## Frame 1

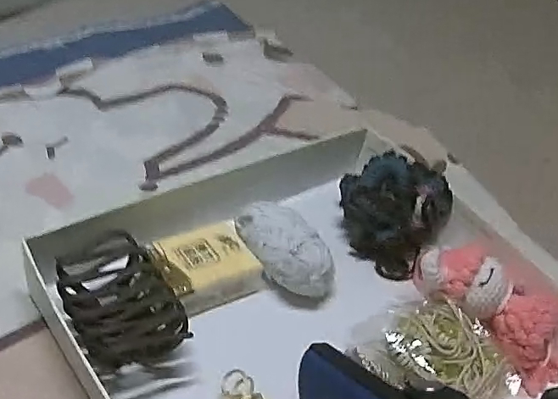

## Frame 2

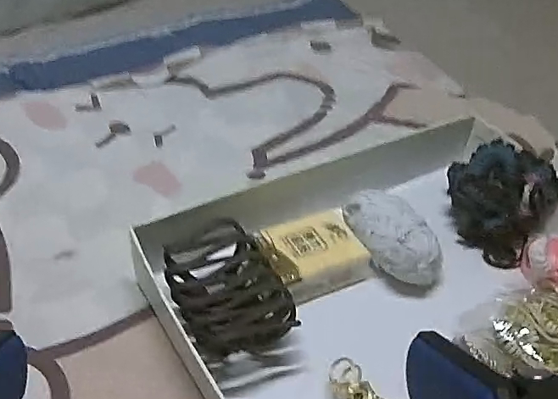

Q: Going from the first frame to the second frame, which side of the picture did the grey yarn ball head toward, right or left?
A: Right.
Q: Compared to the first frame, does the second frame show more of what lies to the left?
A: Yes.
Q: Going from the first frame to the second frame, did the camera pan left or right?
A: Left.
